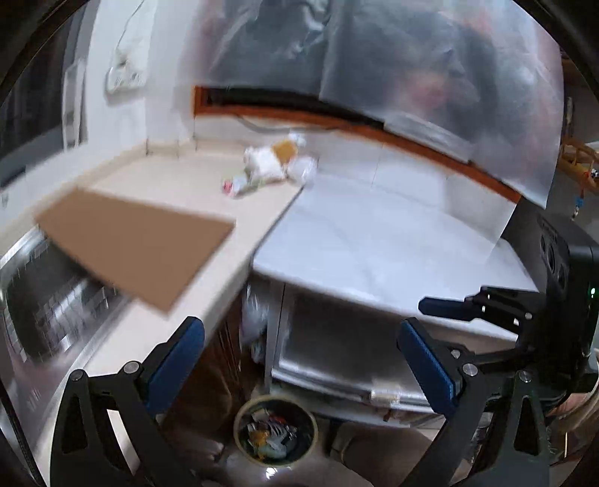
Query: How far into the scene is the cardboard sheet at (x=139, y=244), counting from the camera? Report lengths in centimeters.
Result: 26.0 centimeters
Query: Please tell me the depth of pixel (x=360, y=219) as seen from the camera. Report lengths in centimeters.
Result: 41.0 centimeters
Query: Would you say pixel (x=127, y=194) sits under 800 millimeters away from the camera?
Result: yes
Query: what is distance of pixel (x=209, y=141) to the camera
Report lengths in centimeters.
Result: 61.0 centimeters
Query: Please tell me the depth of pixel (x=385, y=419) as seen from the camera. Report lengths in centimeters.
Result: 61.0 centimeters
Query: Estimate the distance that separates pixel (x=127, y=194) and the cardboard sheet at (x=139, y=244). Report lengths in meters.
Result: 0.219 meters
